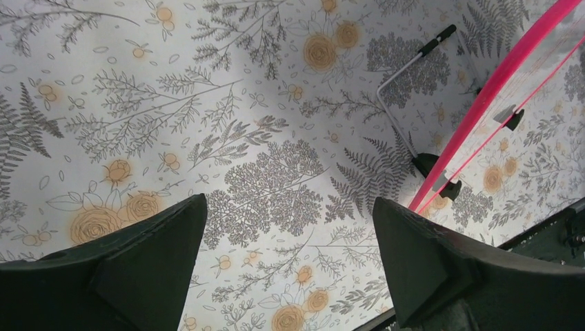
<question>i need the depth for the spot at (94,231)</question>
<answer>Depth: 26.2 centimeters.</answer>
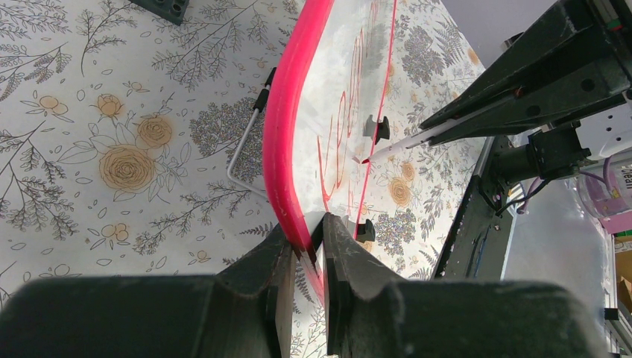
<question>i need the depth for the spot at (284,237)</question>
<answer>Depth: 10.8 centimeters.</answer>
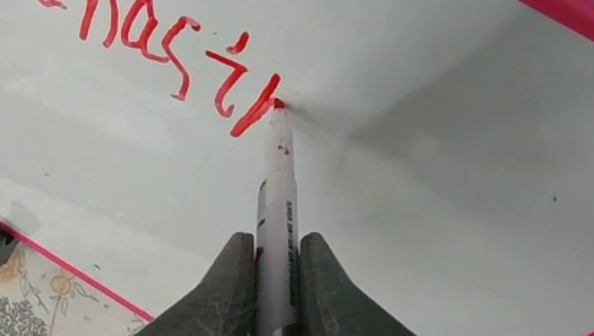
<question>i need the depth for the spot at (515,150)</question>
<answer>Depth: 16.1 centimeters.</answer>
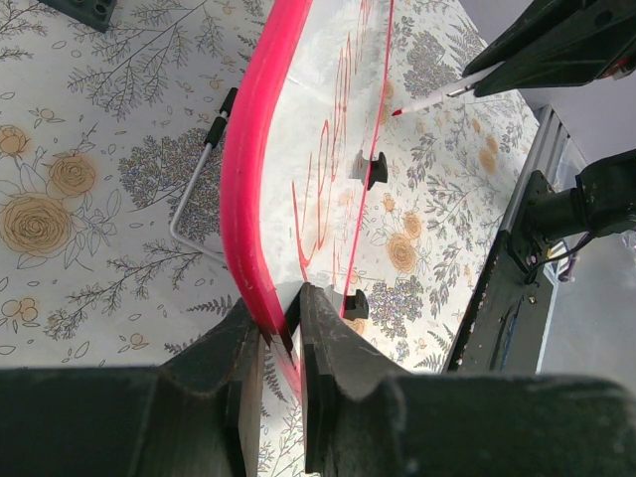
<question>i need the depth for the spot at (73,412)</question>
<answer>Depth: 3.0 centimeters.</answer>
